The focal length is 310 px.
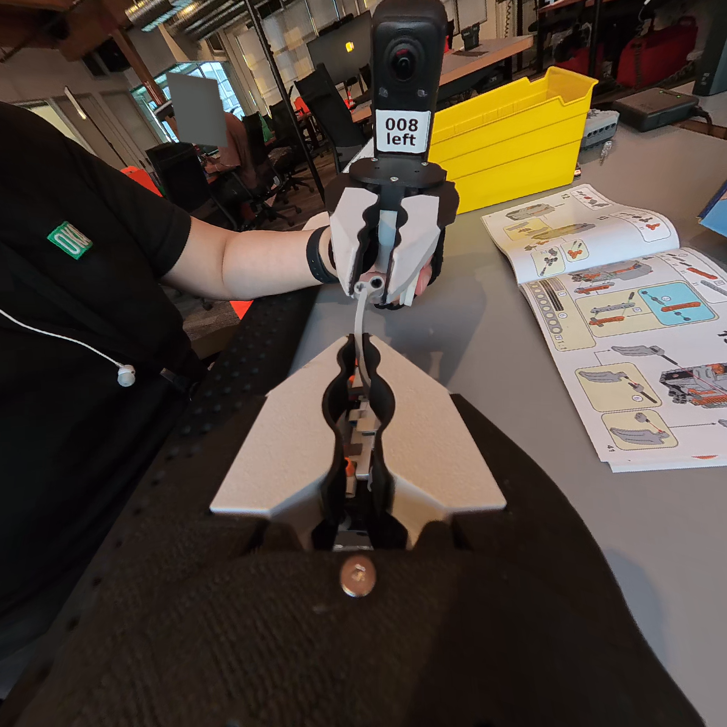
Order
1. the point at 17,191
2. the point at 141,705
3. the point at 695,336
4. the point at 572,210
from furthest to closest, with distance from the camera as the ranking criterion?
the point at 572,210 > the point at 17,191 > the point at 695,336 > the point at 141,705

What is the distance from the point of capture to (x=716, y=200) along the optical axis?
8.98 inches

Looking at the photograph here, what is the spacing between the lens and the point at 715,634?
0.377 ft

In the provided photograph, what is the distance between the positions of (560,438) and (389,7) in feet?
0.89

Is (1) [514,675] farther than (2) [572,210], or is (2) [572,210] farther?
(2) [572,210]

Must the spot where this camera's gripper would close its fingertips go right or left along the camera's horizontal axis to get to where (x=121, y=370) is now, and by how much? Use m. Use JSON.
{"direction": "left", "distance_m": 0.211}

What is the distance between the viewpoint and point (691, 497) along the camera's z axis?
0.14m

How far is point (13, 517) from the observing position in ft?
0.68

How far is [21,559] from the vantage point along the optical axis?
21.8cm

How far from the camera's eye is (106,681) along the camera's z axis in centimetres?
4.0

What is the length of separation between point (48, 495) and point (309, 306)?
292 mm

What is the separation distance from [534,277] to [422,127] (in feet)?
0.54

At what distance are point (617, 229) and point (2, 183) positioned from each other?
1.712 feet

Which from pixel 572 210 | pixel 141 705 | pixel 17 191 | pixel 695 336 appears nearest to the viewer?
pixel 141 705

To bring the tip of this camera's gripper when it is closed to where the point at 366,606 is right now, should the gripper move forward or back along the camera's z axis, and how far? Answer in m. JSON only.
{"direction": "back", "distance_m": 0.106}

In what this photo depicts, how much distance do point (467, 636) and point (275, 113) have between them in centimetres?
523.7

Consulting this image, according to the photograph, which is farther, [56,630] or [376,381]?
[56,630]

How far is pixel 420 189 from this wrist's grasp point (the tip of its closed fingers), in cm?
13.8

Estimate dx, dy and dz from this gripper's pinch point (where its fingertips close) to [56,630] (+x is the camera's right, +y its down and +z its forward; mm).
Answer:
(-182, 173, 29)

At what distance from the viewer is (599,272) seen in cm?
25.7

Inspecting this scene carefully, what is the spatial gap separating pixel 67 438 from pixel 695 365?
1.412 feet

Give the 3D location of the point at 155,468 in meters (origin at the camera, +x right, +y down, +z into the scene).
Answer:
(-0.172, 0.087, 0.253)

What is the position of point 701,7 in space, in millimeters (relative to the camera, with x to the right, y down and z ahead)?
(2278, -2397, 2053)

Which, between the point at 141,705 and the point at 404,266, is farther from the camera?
the point at 404,266

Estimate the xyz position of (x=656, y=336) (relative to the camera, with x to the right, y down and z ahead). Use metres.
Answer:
(0.198, -0.019, 0.206)

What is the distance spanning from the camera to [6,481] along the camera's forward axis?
202 millimetres

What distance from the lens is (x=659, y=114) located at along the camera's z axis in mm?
416
